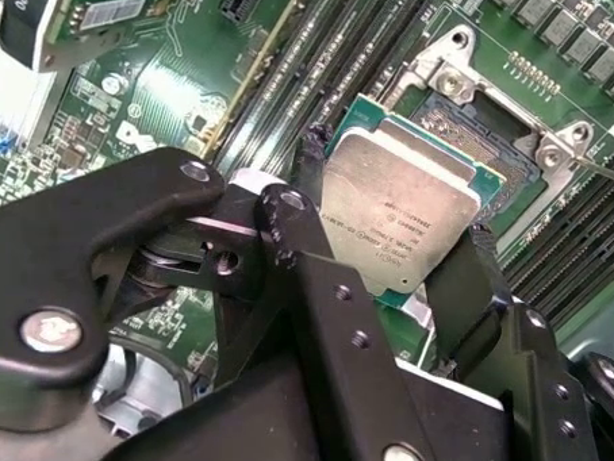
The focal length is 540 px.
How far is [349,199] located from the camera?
0.143m

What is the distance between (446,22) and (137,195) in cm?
12.9

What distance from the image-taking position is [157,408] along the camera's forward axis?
29.5 centimetres

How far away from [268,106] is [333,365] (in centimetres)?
13.8

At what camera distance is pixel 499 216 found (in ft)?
0.670

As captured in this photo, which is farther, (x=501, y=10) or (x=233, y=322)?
(x=501, y=10)

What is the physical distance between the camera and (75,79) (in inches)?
7.96

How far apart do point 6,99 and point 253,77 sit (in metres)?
0.088

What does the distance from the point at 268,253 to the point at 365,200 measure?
0.048m

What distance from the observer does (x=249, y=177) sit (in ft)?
0.422

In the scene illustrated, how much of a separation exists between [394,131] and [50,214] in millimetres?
88

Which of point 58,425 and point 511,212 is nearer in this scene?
point 58,425

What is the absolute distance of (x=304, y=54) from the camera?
18.4 centimetres

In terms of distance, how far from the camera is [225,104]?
0.199 metres

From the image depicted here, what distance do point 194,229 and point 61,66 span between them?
0.074m

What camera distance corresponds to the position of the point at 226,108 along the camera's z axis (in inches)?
7.85

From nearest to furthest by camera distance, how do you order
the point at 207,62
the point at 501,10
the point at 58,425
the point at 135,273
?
1. the point at 58,425
2. the point at 135,273
3. the point at 501,10
4. the point at 207,62

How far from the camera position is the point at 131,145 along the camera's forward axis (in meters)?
0.211

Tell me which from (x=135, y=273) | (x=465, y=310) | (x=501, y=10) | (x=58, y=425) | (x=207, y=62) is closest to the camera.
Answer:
(x=58, y=425)

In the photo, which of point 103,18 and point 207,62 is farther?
point 207,62

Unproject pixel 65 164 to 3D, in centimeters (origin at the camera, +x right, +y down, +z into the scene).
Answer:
(-9.2, -2.5, 21.3)

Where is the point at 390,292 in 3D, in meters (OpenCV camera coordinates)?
(0.025, 0.019, 0.159)

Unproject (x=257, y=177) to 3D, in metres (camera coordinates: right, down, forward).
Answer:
(-0.012, -0.013, 0.130)
